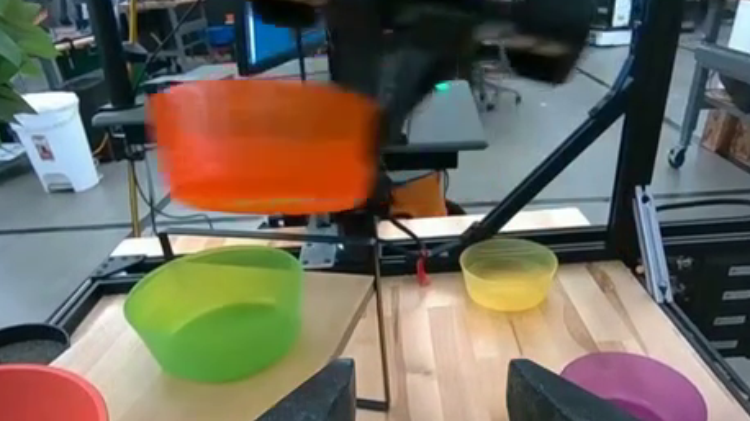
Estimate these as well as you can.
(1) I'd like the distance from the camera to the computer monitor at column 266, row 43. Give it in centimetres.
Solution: 89.7
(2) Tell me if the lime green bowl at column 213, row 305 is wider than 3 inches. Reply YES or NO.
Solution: YES
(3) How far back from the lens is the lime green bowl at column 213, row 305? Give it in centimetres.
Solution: 40.5
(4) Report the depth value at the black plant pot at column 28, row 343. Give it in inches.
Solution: 19.9
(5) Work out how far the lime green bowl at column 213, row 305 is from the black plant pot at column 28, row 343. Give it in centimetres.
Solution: 23.6
